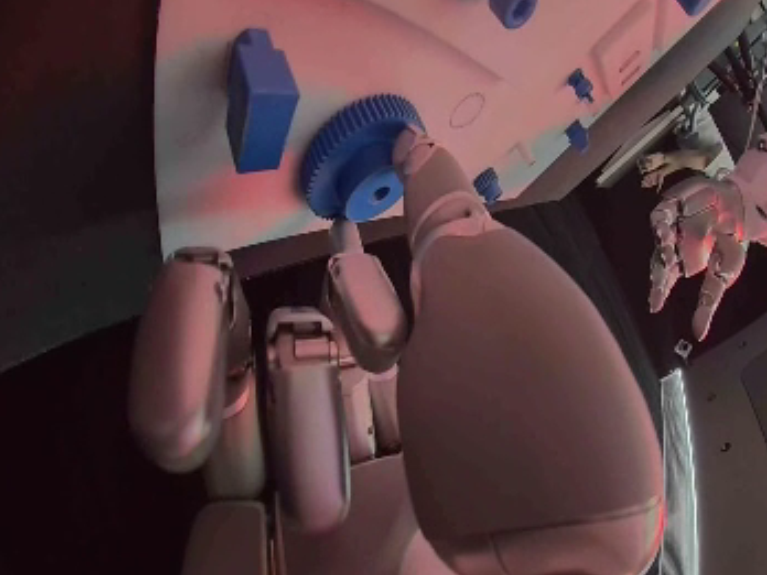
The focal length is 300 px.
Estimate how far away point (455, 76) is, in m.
0.124
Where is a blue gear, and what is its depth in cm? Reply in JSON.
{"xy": [347, 170], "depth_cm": 11.7}
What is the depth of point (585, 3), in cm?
11.5
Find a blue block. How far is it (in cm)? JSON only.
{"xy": [263, 93], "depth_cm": 5.3}
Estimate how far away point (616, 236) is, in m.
2.122
